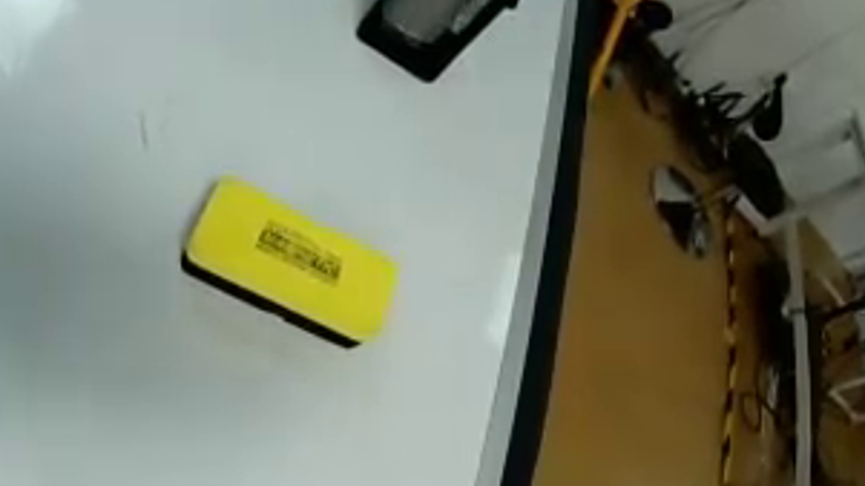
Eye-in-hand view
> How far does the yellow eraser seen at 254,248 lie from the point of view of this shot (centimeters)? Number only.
29.3
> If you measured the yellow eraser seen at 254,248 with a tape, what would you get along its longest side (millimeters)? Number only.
109
